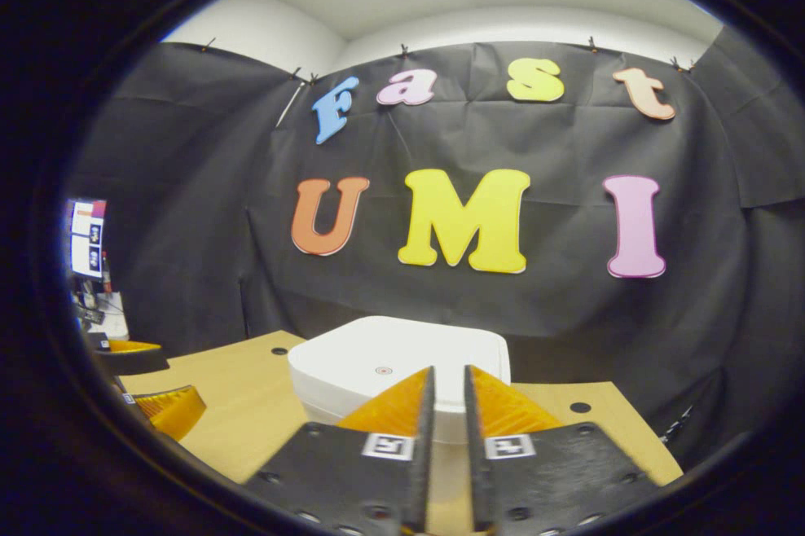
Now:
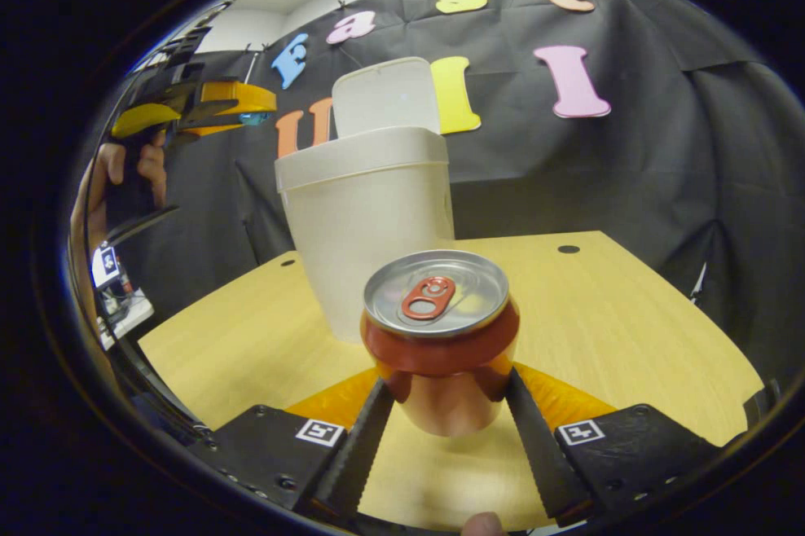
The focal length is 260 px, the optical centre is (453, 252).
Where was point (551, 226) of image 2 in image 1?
[567, 378]
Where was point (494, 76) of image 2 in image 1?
[554, 207]
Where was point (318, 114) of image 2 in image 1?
[345, 195]
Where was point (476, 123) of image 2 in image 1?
[520, 266]
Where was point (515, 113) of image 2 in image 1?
[565, 263]
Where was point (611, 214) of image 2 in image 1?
[627, 368]
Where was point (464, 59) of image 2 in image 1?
[525, 177]
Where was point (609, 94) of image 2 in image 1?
[667, 246]
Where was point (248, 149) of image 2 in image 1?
[263, 202]
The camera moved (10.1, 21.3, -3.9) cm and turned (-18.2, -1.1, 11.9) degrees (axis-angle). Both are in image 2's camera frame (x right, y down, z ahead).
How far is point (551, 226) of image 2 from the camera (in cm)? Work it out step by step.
Same point in image 1: (567, 378)
Lens distortion: too large to triangulate
Depth ≈ 71.8 cm
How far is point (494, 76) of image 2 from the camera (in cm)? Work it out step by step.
Same point in image 1: (554, 207)
Lens distortion: too large to triangulate
Depth ≈ 58.1 cm
